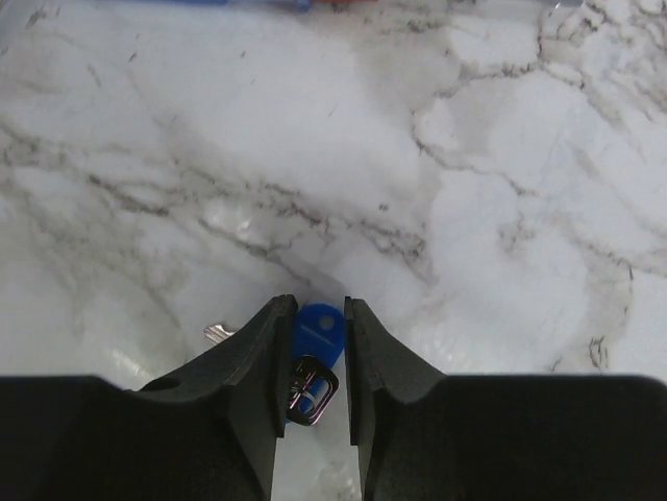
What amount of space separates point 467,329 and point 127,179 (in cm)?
14.0

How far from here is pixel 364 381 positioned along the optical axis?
7.9cm

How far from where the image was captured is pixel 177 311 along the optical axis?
0.150 m

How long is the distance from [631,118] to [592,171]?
0.027 metres

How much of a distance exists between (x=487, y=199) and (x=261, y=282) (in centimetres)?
9.3

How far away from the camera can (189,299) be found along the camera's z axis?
0.150m

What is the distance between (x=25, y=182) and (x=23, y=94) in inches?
1.19

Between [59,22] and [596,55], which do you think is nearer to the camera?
[59,22]

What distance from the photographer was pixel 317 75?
15.1 centimetres

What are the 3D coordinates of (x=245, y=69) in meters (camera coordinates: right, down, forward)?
(-0.033, -0.068, 0.148)

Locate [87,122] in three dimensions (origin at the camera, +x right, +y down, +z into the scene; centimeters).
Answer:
(-8.9, -4.7, 14.3)

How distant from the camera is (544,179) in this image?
0.532 ft

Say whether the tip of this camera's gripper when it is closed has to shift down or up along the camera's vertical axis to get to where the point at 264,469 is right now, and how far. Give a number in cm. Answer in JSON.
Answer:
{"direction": "down", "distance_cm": 3.0}

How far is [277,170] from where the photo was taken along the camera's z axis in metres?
0.151

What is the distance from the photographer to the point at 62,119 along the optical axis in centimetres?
14.3

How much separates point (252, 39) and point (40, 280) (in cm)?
11.6

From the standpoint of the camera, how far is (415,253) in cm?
15.8

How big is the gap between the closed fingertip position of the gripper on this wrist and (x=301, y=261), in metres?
0.018

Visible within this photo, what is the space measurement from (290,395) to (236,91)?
110mm

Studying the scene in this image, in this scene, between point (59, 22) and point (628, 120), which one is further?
point (628, 120)

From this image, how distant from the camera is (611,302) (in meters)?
0.167

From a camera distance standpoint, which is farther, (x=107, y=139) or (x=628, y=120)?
(x=628, y=120)

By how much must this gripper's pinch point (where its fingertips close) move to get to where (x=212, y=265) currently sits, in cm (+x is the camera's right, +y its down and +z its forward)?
(-3.9, -1.5, 0.1)

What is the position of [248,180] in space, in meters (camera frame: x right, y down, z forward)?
(-0.033, -0.028, 0.150)

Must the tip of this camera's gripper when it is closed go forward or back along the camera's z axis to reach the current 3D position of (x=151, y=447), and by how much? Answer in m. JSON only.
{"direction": "back", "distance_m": 0.105}
